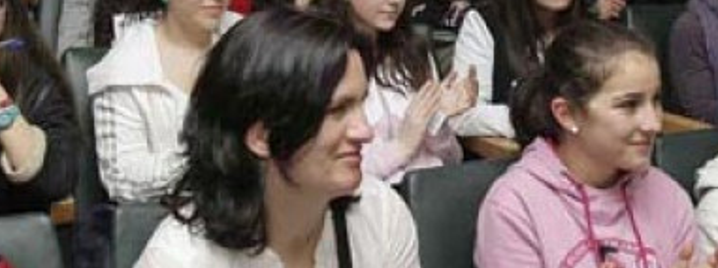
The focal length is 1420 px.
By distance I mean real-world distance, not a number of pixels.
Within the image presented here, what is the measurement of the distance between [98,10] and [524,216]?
1.85 m

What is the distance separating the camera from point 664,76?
3804mm

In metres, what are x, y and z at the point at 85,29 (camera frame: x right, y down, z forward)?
(-0.80, -0.31, 4.14)

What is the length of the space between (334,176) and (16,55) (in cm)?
117

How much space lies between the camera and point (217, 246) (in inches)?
73.9

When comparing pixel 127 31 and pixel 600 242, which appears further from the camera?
pixel 127 31

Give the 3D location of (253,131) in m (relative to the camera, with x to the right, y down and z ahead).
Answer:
(-0.14, 0.00, 1.83)

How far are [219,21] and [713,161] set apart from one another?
3.64 feet

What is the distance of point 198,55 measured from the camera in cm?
292

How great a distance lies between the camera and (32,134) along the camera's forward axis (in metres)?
2.64

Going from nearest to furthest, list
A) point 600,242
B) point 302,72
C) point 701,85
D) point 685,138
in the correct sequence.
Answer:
point 302,72, point 600,242, point 685,138, point 701,85

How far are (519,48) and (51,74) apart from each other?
1.21m

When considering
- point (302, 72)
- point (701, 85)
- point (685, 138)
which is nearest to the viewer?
point (302, 72)

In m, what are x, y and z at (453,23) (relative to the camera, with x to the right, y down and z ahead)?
(0.30, -0.36, 4.54)

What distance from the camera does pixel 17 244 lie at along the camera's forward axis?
2124 millimetres

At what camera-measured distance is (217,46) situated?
1881 millimetres

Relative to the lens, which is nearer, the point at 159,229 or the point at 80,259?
the point at 159,229

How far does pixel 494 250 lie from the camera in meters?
2.23

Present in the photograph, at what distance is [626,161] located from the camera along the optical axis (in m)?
2.21

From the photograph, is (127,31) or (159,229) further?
(127,31)

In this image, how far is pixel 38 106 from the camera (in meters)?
2.77

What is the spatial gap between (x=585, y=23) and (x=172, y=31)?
969 millimetres

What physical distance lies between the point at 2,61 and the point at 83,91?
1.12 feet
